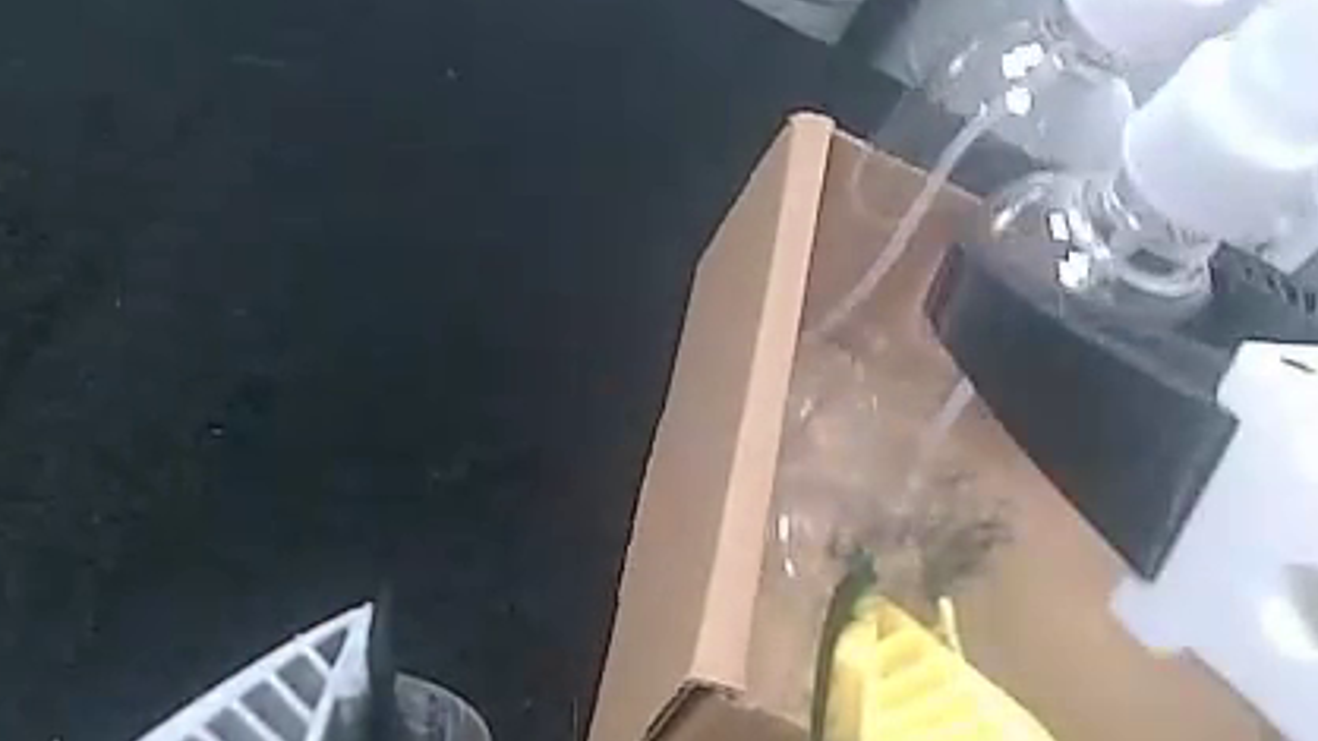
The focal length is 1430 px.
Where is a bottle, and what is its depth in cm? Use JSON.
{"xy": [1228, 143], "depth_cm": 20.3}
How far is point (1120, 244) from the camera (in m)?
0.221
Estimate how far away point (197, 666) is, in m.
0.219
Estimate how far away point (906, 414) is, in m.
0.306
